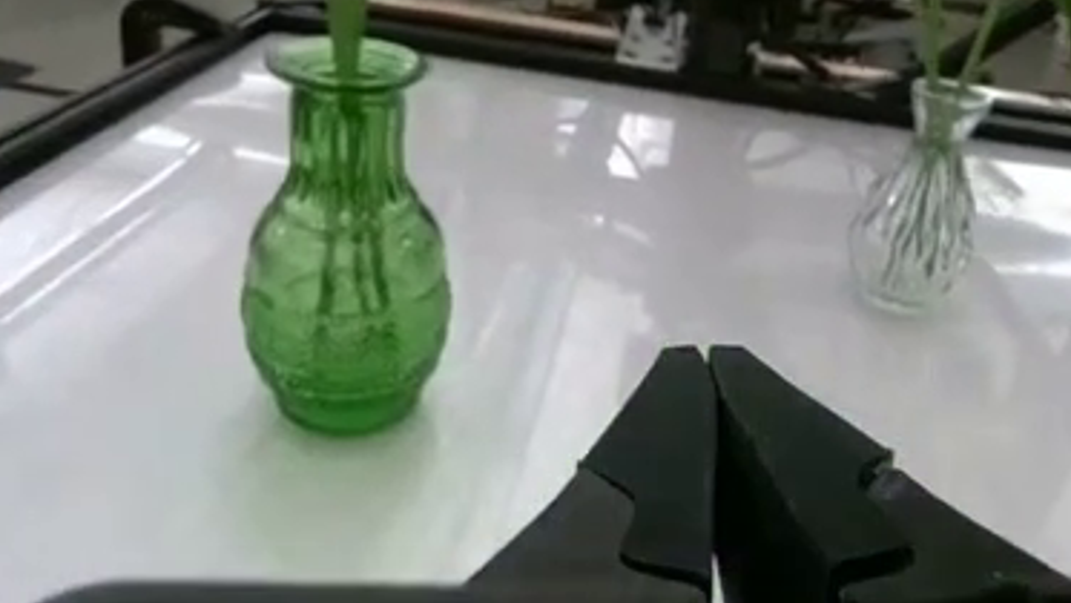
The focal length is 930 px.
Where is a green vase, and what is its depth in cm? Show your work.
Location: (345, 291)
Edges: (254, 235), (440, 235)
Apparent span = 440 - 254 = 186 px
True span ≈ 6.2 cm
Depth = focal length * true span / apparent span = 930 * 6.2 / 186 = 31.0 cm
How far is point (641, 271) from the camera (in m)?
0.460
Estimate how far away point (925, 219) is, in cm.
44.4
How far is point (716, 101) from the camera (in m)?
0.693
